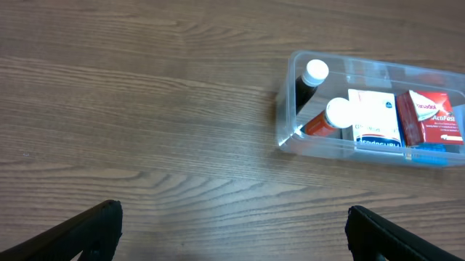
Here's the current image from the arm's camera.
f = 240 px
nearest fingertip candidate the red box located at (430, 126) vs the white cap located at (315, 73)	the white cap
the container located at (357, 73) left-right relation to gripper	right
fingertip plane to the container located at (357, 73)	29.1 cm
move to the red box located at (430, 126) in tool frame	29.4 cm to the right; 7.5 cm down; 24.6 cm forward
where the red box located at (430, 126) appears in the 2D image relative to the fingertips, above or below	above
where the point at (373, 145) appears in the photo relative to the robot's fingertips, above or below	above
